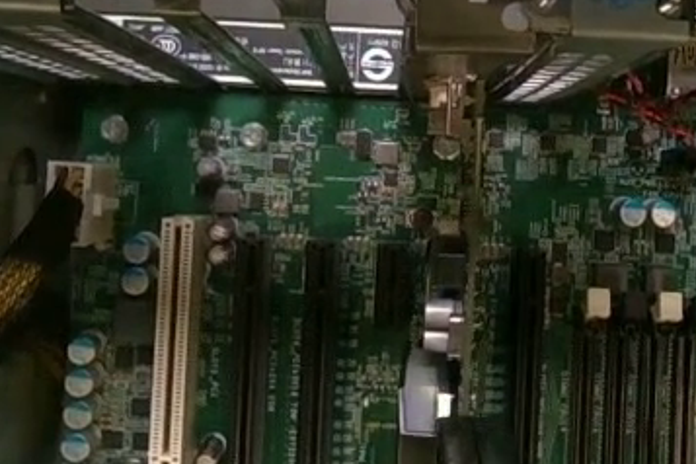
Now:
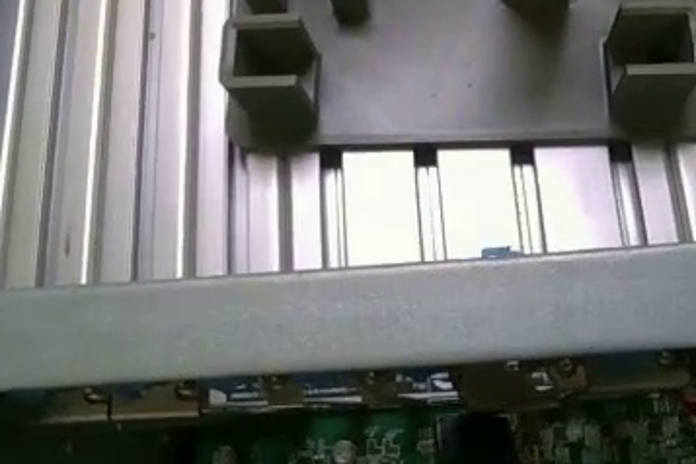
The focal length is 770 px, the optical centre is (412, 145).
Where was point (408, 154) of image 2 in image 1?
out of view
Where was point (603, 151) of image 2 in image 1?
out of view
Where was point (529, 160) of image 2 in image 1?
out of view
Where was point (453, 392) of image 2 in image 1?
[398, 22]
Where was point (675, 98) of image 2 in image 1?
out of view
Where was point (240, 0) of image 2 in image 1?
out of view
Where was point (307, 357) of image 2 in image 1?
out of view
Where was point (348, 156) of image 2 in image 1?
out of view
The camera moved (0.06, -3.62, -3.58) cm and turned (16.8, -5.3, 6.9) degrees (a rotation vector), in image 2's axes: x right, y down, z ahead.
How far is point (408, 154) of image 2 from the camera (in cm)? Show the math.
Match in image 1: out of view, so can't triangulate
Depth ≈ 32.0 cm
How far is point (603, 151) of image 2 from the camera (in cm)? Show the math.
Match in image 1: out of view, so can't triangulate
Depth ≈ 31.5 cm
